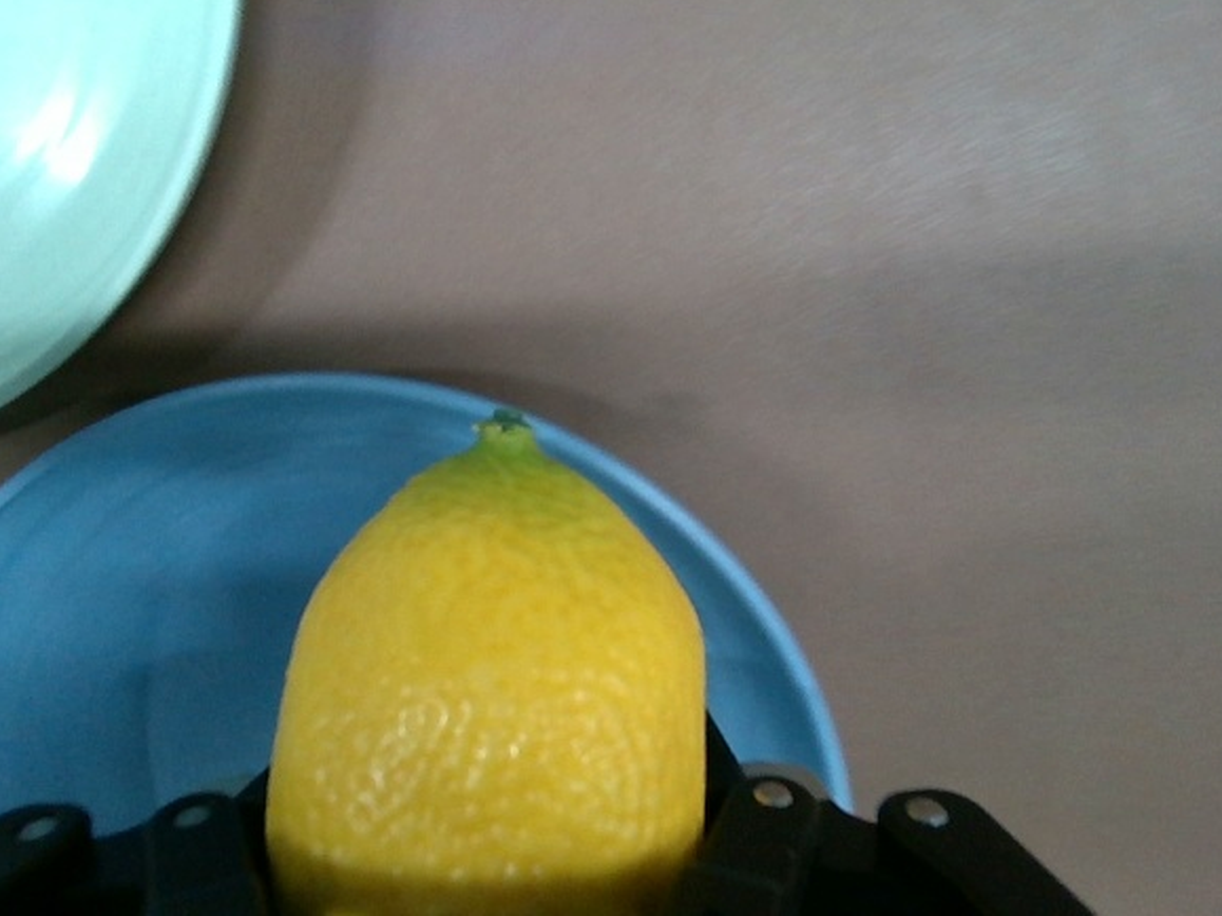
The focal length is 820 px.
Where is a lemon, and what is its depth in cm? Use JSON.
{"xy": [492, 731], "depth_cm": 9.6}
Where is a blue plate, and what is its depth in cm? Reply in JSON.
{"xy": [93, 640], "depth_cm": 17.2}
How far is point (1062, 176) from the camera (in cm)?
15.4
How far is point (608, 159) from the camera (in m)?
0.159
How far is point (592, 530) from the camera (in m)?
0.116
